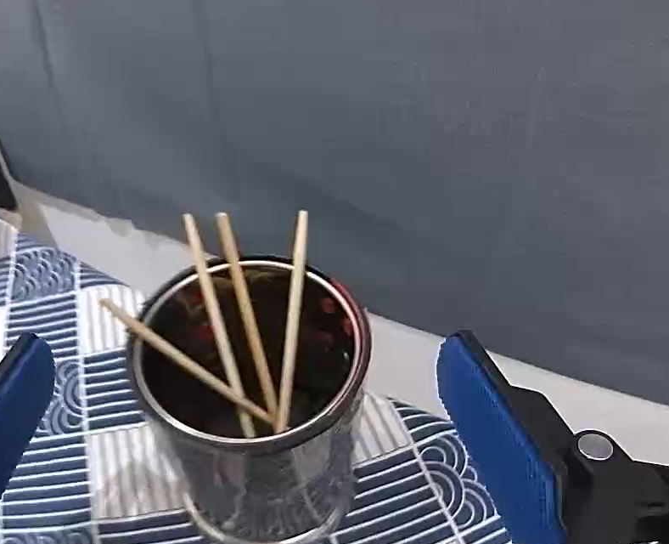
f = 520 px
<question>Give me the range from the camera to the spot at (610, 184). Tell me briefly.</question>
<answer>Looks like 25.9 cm.</answer>
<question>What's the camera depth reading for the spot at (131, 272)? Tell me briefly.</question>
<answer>Around 54.6 cm.</answer>
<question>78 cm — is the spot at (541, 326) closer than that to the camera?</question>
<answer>Yes</answer>
